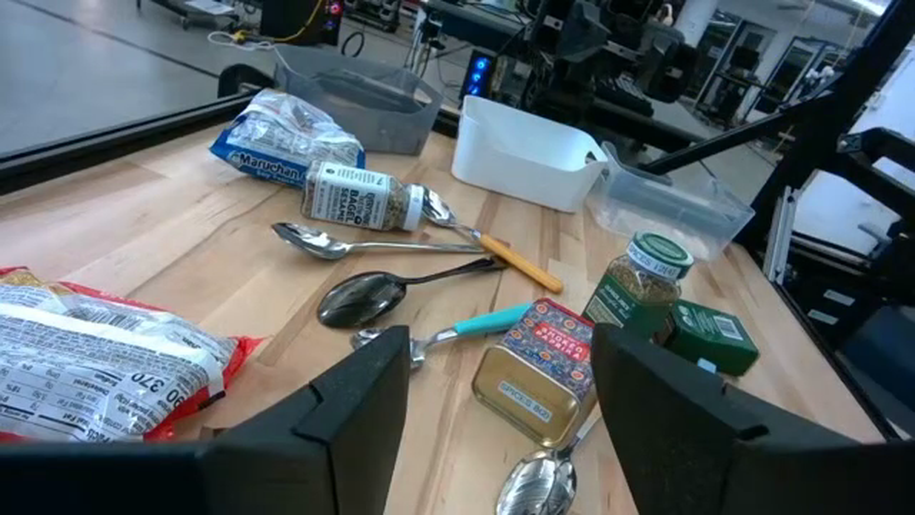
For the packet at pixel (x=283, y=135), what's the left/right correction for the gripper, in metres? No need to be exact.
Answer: 0.18m left
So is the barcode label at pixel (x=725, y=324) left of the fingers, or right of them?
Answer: Right
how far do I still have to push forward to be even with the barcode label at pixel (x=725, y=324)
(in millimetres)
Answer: Approx. 284mm
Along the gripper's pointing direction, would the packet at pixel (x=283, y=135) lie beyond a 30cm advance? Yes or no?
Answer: Yes
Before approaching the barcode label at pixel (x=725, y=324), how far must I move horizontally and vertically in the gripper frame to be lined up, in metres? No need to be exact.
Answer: 0.23m right; 0.14m down
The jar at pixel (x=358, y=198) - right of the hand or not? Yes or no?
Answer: No
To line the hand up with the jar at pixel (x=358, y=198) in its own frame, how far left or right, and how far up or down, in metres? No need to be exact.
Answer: 0.10m left; 0.03m down
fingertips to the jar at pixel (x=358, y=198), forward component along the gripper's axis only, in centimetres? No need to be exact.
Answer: Approx. 31cm
